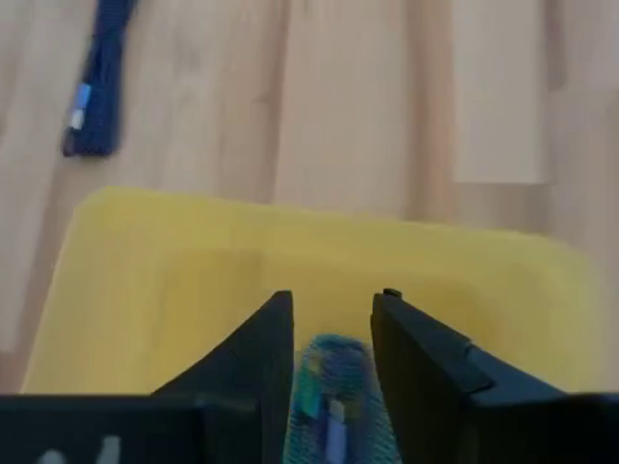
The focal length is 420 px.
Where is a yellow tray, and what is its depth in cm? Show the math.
Pixel: (176, 262)
Edges: (50, 290), (592, 290)
Apparent size = 592 - 50 = 542 px
True size ~ 27.1 cm
Depth = focal length * true size / apparent size = 420 * 27.1 / 542 = 21.0 cm
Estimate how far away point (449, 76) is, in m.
0.22
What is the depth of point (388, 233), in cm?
20.2
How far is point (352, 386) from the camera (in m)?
0.18
